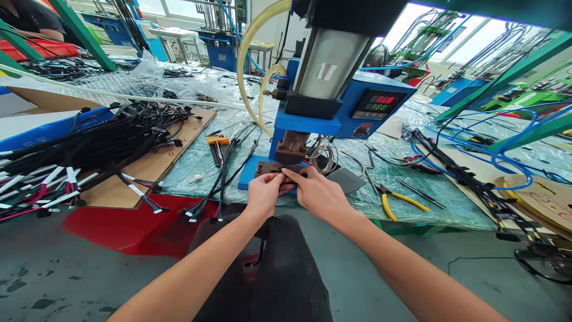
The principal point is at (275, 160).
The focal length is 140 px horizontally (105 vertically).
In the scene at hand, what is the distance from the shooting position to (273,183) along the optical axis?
0.888 feet

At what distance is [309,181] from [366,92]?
191 millimetres

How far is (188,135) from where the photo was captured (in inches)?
17.75

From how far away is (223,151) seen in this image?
434 mm

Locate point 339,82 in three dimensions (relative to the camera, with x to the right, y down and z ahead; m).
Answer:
(0.066, -0.107, 0.145)

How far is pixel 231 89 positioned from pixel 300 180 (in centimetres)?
87.4

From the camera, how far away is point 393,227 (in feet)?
3.32

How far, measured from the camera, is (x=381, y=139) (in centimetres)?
61.4

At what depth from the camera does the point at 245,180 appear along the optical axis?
337 mm

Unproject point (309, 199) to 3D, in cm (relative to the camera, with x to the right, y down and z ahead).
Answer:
(5.9, 9.0, 24.2)

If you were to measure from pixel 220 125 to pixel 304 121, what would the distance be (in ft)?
1.53

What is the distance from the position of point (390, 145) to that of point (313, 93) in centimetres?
61.7

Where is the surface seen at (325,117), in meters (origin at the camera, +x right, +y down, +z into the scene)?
(0.061, -0.069, 0.168)

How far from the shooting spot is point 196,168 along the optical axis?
1.223 feet

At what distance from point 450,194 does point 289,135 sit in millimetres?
565

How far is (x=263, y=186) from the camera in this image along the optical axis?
10.48 inches

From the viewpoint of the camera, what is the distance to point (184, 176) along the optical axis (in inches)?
13.61
